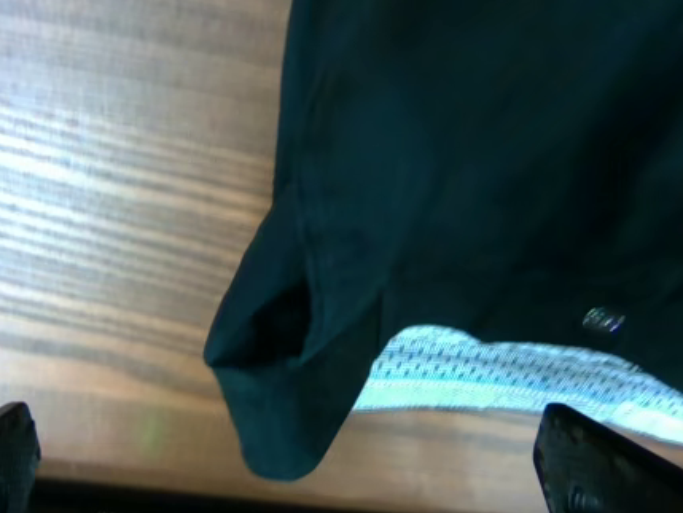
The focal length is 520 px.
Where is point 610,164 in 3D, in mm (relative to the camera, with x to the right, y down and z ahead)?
(100, -34, 203)

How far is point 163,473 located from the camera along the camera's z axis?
0.303 metres

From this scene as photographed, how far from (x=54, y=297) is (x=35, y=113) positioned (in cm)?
8.5

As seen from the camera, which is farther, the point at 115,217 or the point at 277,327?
the point at 277,327

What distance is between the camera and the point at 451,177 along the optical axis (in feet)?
0.649

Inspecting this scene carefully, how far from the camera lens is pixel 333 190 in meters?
0.194

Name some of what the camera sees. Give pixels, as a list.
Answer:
- shorts [282, 405]

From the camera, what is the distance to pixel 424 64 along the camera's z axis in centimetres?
17.2

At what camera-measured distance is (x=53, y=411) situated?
25.9 centimetres

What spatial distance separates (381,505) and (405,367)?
0.140 metres

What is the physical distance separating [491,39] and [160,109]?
11.2 cm

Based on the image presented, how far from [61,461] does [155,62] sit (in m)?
0.243

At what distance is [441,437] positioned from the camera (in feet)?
1.015

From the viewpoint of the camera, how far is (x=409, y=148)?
18.9cm

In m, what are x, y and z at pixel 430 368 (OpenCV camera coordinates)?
(0.044, 0.057, 0.268)

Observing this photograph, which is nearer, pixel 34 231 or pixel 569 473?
pixel 569 473

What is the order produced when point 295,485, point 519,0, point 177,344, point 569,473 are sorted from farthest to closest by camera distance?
point 295,485
point 177,344
point 519,0
point 569,473

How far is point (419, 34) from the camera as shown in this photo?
0.546 feet
